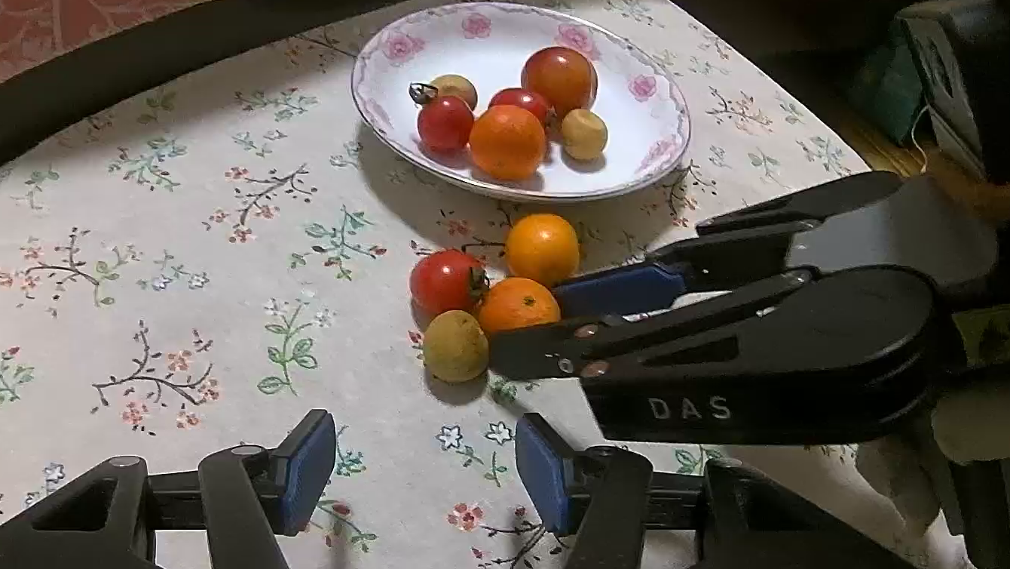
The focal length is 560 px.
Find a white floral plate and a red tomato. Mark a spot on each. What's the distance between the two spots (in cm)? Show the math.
White floral plate: pixel (482, 41), depth ≈ 33.4 cm
Red tomato: pixel (449, 279), depth ≈ 21.3 cm
Offset in the image plane ≈ 15.8 cm
Depth offset = 33.4 − 21.3 = 12.1 cm
Total distance = √(offset in the image plane² + depth offset²) = √(15.8² + 12.1²) = 19.9 cm
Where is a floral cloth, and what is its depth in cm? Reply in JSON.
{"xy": [189, 269], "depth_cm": 23.8}
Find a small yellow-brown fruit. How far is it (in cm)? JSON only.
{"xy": [583, 133], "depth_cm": 26.8}
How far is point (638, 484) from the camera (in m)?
0.09
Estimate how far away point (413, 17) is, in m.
0.32
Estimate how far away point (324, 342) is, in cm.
22.1
